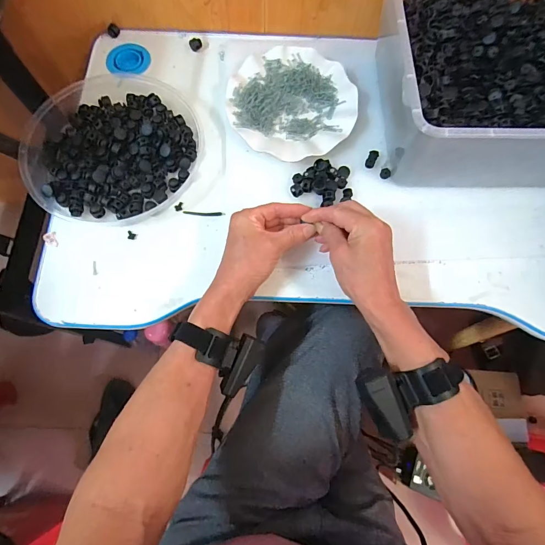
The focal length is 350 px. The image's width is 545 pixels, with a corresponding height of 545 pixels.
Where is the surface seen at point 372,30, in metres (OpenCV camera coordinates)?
(0.155, -0.377, 0.546)

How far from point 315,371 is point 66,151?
1.473ft

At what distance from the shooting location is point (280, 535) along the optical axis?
395 millimetres

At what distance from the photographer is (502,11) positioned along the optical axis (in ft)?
1.56

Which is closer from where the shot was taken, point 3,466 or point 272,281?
point 272,281

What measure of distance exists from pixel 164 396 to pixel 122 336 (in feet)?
1.90

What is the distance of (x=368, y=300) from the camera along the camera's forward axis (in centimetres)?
36.4

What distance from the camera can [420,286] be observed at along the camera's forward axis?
46.4cm

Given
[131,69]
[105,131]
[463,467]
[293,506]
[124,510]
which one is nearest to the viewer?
[124,510]

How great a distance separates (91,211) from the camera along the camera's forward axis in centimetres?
46.3

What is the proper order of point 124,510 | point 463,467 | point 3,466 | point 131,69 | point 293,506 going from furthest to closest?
point 3,466 → point 131,69 → point 293,506 → point 463,467 → point 124,510

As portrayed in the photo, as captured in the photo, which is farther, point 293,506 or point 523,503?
point 293,506

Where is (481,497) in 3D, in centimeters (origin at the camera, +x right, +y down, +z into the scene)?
(18.2, 19.6, 30.6)

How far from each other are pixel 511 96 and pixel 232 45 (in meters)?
0.41

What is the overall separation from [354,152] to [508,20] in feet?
0.86

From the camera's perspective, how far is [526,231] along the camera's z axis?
0.47 meters

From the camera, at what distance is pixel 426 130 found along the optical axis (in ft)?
1.14

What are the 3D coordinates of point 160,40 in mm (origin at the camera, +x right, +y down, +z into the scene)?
(-182, -377, 571)

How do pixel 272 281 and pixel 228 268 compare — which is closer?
pixel 228 268

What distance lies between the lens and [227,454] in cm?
43.5

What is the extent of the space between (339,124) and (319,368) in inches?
13.33

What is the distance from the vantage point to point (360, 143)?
50.8 centimetres

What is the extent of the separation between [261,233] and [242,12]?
387 millimetres
